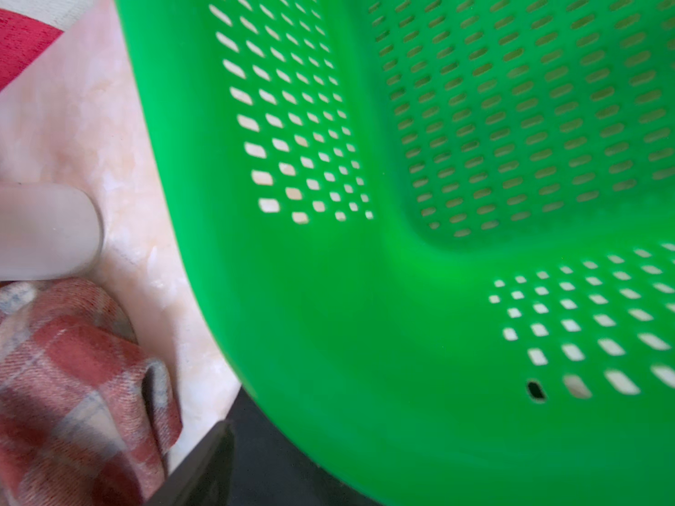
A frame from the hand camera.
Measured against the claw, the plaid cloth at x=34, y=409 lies left.
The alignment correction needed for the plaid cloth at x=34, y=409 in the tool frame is 18.6 centimeters to the left and 7.3 centimeters down.
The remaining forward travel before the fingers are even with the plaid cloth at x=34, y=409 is 7.0 centimeters.
